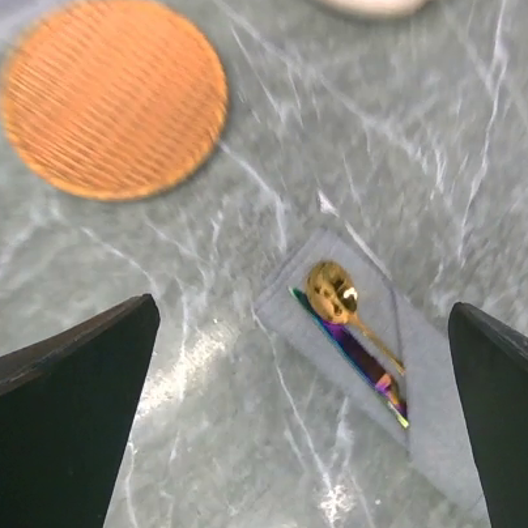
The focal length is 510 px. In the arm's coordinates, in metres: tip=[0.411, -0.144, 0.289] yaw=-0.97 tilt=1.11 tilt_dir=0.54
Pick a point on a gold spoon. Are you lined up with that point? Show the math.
Gold spoon: at (330, 289)
Spot straight below the gripper: (276, 348)
Offset right in the image ≈ 0.039 m
Offset up in the image ≈ 0.045 m
Image right, in the arm's axes = (cos(yaw), sin(yaw)) = (cos(-0.97), sin(-0.97)) = (0.565, -0.825)
Image up, in the arm's axes = (-sin(yaw), cos(yaw)) = (0.825, 0.565)
Move = offset right × image right + offset up × image up = 0.039 × (0.565, -0.825) + 0.045 × (0.825, 0.565) = (0.059, -0.007) m
New position = tip + move = (0.411, -0.144) + (0.059, -0.007) = (0.470, -0.151) m
Distance to move = √(0.059² + (-0.007)²) = 0.059 m
Lined up (within 0.02 m)? 0.059 ≥ 0.02, so no
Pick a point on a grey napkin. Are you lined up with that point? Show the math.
Grey napkin: at (434, 439)
Spot straight below the gripper: (276, 348)
Offset right in the image ≈ 0.124 m
Offset up in the image ≈ -0.069 m
Image right, in the arm's axes = (cos(yaw), sin(yaw)) = (cos(-0.97), sin(-0.97)) = (0.565, -0.825)
Image up, in the arm's axes = (-sin(yaw), cos(yaw)) = (0.825, 0.565)
Move = offset right × image right + offset up × image up = 0.124 × (0.565, -0.825) + (-0.069) × (0.825, 0.565) = (0.013, -0.141) m
New position = tip + move = (0.411, -0.144) + (0.013, -0.141) = (0.424, -0.285) m
Distance to move = √(0.013² + (-0.141)²) = 0.142 m
Lined up (within 0.02 m)? 0.142 ≥ 0.02, so no
